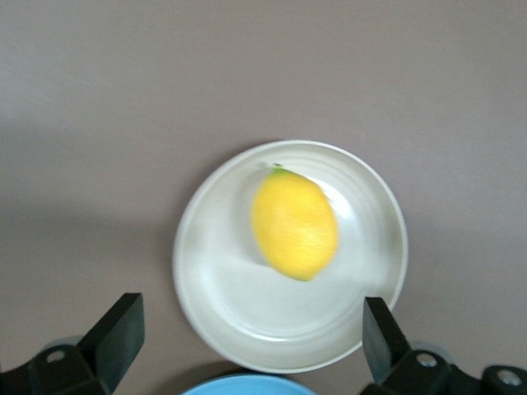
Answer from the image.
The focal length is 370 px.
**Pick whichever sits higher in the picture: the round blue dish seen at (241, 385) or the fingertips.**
The fingertips are higher in the picture.

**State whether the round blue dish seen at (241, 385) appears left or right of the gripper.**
Going by the photo, left.

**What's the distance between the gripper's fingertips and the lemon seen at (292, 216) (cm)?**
10.0cm away.

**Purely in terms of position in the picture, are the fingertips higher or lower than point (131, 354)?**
In the picture, the fingertips appear higher than point (131, 354).

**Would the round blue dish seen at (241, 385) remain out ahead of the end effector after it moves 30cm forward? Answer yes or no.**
no

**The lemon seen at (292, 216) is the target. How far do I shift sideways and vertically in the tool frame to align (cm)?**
Go 2.0cm to the right and 2.4cm up.

